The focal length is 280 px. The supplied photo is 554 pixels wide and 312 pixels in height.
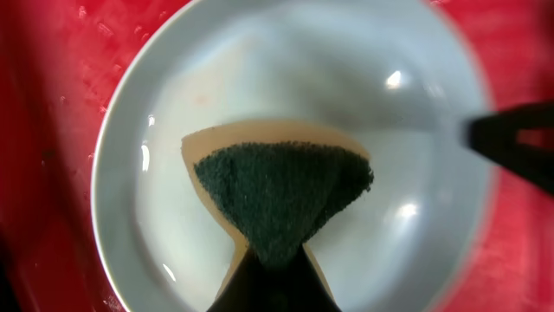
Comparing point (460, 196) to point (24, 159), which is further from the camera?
point (460, 196)

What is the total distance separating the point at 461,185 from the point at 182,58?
6.70 inches

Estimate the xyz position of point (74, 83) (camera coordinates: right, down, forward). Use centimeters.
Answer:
(-7.7, -2.8, 10.6)

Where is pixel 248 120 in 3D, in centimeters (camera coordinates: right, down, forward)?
(-1.3, -1.6, 12.4)

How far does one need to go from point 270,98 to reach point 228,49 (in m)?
0.027

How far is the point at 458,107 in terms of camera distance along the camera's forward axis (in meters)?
0.158

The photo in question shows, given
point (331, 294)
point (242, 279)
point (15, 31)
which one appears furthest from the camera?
point (331, 294)

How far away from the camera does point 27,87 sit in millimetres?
102

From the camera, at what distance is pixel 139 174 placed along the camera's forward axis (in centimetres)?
11.4

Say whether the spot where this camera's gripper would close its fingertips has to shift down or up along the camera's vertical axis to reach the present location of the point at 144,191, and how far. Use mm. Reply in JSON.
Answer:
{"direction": "up", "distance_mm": 19}

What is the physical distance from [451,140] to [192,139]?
14.3 centimetres

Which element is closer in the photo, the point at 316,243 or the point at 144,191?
the point at 144,191

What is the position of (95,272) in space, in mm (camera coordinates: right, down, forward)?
(-77, 49, 118)

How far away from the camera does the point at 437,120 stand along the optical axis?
0.513 ft

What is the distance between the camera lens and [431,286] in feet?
0.572

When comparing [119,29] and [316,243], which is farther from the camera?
[316,243]

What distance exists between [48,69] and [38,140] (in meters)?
0.027

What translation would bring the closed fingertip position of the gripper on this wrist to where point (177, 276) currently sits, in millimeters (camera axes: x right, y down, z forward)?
(-44, 20, 31)

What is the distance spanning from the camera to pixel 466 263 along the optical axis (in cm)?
18.4

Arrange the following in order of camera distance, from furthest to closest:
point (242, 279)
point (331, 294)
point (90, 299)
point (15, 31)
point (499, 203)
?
1. point (499, 203)
2. point (331, 294)
3. point (90, 299)
4. point (15, 31)
5. point (242, 279)

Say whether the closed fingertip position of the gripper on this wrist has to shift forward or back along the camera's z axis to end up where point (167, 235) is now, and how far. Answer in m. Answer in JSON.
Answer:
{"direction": "forward", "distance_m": 0.026}

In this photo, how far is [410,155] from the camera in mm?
156

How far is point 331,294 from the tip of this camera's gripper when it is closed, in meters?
0.078

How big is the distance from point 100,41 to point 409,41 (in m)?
0.141

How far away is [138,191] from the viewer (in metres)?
0.115

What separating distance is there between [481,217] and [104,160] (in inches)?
8.44

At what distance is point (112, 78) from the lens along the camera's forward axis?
0.359ft
